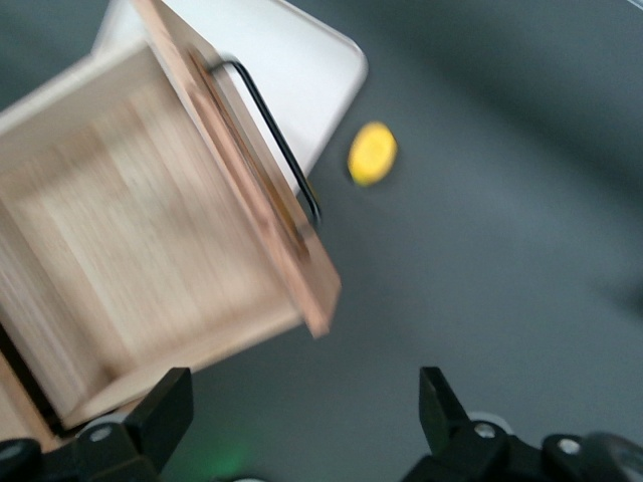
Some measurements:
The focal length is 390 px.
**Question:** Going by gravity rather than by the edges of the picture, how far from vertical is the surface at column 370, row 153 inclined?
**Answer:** 83°.

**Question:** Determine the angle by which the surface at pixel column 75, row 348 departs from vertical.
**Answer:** 13°.

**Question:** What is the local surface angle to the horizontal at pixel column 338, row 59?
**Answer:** 1°.

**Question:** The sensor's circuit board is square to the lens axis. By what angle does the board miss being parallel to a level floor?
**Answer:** 14°.

